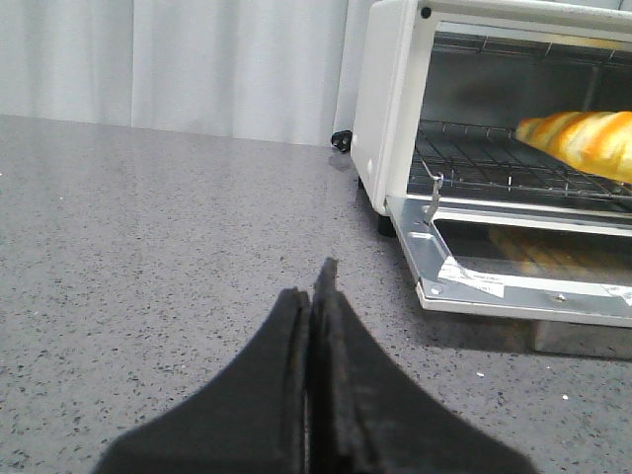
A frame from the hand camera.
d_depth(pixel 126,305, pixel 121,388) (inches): 2.6
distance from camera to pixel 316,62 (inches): 28.8
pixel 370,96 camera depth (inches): 19.0
